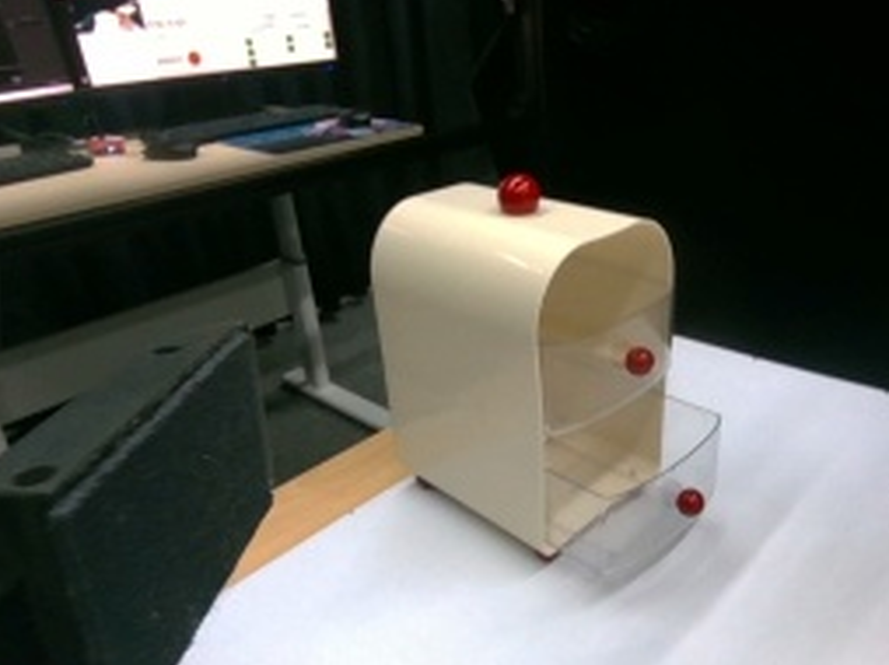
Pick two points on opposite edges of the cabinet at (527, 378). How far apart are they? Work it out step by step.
Actual size ≈ 20.7 cm
Edge pixels: (391, 417), (671, 338)
Apparent size = sqrt((671 - 391)^2 + (417 - 338)^2) = 291 px
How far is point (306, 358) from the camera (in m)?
2.093
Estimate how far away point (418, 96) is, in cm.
248.6
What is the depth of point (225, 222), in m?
2.151
